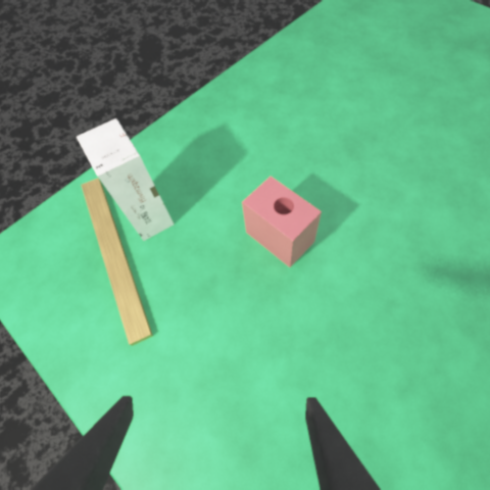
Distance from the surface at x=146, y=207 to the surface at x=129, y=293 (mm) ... 102 mm
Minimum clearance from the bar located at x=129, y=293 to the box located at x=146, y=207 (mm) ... 19 mm
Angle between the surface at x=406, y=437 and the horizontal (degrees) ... 0°
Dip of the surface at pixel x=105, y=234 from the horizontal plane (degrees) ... 0°
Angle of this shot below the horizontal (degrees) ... 63°
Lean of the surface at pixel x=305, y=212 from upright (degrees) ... 90°
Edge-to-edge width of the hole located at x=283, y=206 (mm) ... 22 mm
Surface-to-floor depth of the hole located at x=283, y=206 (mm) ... 27 mm
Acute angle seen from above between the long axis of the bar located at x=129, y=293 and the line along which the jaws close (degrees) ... 64°
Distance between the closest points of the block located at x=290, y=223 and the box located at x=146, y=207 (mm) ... 96 mm
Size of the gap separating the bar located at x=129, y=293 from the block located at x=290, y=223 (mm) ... 149 mm
